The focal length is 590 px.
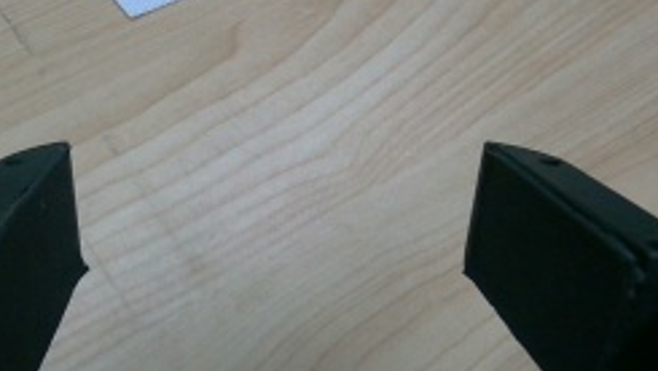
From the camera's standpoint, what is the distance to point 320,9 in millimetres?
225

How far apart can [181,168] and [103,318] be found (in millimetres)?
53

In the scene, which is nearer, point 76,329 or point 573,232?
point 573,232

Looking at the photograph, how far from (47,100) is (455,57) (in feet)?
0.470

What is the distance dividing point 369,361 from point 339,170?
0.196ft

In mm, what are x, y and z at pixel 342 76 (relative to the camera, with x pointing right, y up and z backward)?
(4, 38, -206)

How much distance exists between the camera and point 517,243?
100 mm

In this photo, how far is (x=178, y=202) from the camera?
170 mm

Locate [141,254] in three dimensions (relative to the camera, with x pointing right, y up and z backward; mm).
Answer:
(-53, -19, -160)

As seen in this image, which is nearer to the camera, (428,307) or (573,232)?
(573,232)

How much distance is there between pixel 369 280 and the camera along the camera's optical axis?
163 mm

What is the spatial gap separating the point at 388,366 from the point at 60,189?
0.095 meters

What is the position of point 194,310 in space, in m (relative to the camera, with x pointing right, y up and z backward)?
(-0.036, -0.034, -0.152)

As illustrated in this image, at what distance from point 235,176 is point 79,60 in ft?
0.249

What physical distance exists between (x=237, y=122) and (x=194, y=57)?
0.034 meters

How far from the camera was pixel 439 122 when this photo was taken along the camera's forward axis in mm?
199

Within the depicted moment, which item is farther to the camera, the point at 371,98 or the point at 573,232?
the point at 371,98

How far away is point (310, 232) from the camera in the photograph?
170mm

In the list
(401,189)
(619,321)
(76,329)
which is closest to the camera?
(619,321)

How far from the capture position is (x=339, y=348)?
0.497 feet

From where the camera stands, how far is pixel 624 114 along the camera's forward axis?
20.9 centimetres

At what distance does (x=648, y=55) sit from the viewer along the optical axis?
0.227m

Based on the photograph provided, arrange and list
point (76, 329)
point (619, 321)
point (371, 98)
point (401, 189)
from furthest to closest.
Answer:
1. point (371, 98)
2. point (401, 189)
3. point (76, 329)
4. point (619, 321)
